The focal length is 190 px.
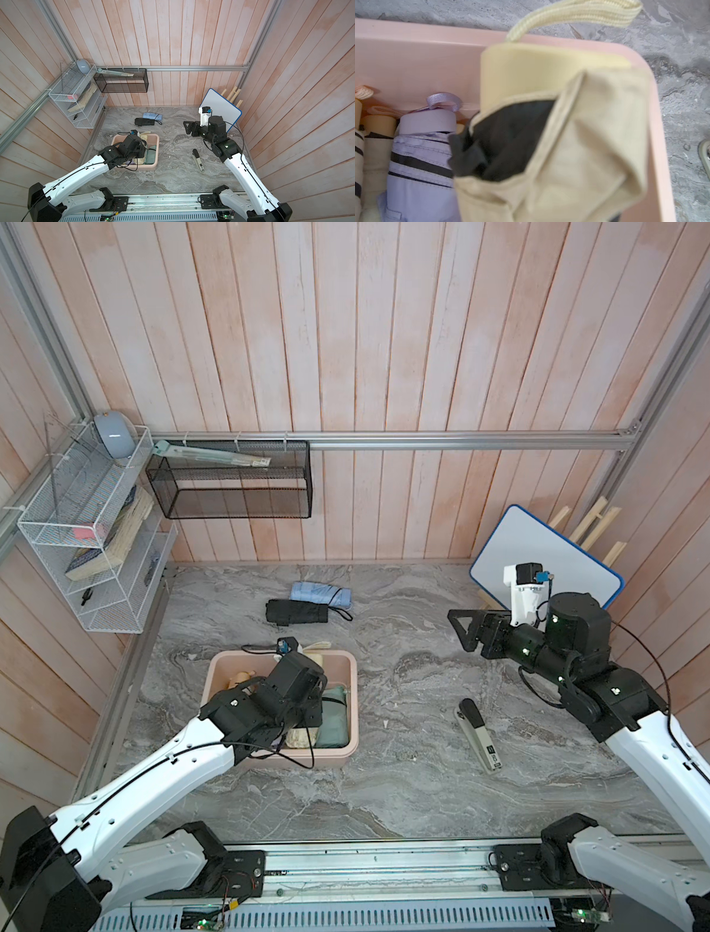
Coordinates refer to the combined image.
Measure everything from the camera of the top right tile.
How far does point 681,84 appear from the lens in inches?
12.67

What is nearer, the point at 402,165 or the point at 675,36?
the point at 402,165

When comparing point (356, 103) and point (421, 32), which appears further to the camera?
point (356, 103)

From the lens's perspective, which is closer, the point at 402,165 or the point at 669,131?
the point at 402,165

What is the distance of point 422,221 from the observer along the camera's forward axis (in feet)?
0.47

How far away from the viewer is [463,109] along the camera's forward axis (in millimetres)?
200

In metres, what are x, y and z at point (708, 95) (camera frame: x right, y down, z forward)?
(0.318, -0.026, 0.327)

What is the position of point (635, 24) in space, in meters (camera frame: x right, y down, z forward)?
(0.183, -0.140, 0.336)

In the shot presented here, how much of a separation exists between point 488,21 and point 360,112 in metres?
0.19

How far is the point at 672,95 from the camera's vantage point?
0.31m

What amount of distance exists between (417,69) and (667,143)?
34.3cm

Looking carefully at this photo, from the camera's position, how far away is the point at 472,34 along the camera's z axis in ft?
0.40

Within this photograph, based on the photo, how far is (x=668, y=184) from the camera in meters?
0.11

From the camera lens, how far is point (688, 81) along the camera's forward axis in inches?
12.83

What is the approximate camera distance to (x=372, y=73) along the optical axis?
13.7 cm

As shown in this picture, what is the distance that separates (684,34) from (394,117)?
47.3 cm

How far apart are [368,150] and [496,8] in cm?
23.5

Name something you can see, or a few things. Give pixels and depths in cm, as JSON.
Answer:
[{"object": "lilac umbrella", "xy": [418, 185], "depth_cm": 15.5}]
